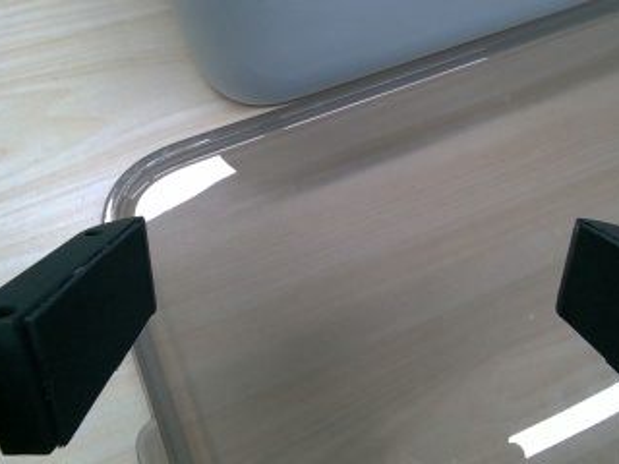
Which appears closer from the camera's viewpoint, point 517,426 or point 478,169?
point 517,426

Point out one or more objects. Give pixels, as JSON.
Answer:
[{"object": "clear lid", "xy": [382, 281]}]

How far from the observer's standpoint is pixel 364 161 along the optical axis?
0.182m

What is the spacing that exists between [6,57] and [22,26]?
0.018 metres

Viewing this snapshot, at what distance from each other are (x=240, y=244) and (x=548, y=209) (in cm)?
13.1

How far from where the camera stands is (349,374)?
0.155 metres

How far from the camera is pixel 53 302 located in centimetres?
6.3

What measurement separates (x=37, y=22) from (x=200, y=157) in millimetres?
109

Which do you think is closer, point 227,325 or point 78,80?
point 227,325

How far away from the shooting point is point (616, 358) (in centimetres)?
7.8

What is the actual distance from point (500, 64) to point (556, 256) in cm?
9.8

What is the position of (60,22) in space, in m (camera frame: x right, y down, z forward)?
(-0.119, -0.100, 0.204)

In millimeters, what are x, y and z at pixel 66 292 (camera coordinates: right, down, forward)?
(-37, 9, 66)

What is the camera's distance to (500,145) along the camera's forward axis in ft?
0.610

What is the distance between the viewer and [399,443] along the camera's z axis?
0.482 feet

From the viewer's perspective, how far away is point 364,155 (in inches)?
7.21

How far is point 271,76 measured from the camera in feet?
0.549

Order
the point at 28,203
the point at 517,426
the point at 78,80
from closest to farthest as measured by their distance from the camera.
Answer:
the point at 517,426 < the point at 28,203 < the point at 78,80
